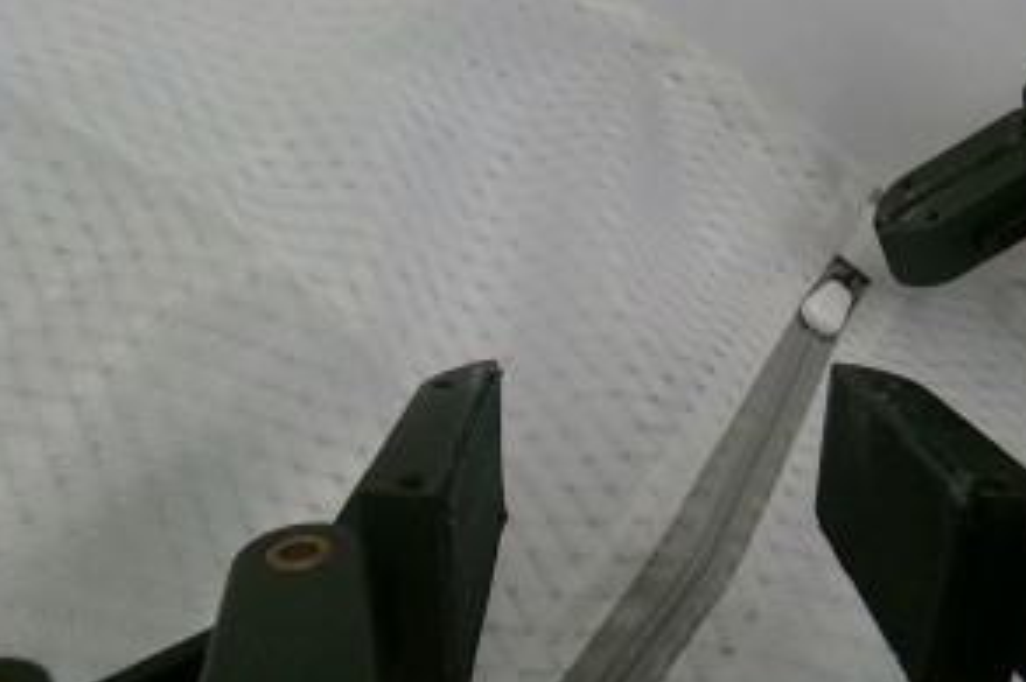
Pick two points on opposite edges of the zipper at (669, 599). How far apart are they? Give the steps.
Physical size ≈ 1.6 cm
Edges: (637, 578), (701, 620)
Apparent size = √((701 - 637)² + (620 - 578)²) = 77 px
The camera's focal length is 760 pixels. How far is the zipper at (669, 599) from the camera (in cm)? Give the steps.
Depth = focal length · physical size / apparent size = 760 · 1.6 / 77 = 15.8 cm
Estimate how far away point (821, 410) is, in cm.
18.6
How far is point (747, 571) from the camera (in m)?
0.162
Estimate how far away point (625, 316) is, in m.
0.181
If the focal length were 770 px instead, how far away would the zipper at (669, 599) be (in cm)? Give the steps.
Depth = focal length · physical size / apparent size = 770 · 1.6 / 77 = 16.0 cm
